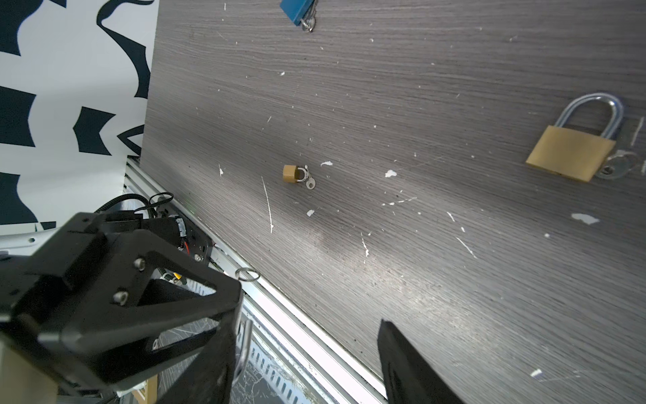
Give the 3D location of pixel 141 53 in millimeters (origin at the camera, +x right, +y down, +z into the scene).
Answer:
(-404, -344, 547)

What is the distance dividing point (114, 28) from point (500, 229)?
764 millimetres

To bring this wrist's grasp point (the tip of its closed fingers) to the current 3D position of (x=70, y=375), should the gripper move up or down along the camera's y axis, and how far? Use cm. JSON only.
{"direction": "down", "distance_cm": 4.1}

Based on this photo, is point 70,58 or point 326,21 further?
point 70,58

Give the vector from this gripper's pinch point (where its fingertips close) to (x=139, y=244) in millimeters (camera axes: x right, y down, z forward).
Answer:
(-107, -26, 49)

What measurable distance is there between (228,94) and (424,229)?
34.2 centimetres

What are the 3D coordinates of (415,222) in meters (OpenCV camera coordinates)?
(0.103, 0.016, 0.218)

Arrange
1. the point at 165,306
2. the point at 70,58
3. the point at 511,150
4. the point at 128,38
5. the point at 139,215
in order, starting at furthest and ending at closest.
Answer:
the point at 128,38 → the point at 70,58 → the point at 139,215 → the point at 511,150 → the point at 165,306

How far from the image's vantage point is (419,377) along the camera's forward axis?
6.4 centimetres

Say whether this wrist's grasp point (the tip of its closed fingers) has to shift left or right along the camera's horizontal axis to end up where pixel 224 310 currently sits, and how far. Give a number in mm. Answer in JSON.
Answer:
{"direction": "left", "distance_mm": 52}

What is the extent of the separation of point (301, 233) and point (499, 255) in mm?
199

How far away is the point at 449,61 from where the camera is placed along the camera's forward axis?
0.199 metres

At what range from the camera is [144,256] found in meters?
0.141

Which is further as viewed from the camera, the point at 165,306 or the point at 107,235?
the point at 107,235

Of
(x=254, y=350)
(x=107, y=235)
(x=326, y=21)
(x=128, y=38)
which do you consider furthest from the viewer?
(x=128, y=38)

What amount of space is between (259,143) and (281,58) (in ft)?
0.363

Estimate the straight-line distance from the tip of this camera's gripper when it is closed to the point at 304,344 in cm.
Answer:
23.5

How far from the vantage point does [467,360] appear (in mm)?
198

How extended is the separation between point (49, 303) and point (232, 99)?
322 millimetres

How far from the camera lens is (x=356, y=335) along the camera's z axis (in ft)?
0.841

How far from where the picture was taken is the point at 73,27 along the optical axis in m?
0.455

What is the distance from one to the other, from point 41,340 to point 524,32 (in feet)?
1.135

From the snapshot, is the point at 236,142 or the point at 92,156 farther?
the point at 92,156

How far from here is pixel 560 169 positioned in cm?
15.7

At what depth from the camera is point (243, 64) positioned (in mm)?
345

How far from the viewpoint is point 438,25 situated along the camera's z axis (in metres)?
0.202

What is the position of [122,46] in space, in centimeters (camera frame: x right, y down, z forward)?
(-42.5, -34.0, 51.9)
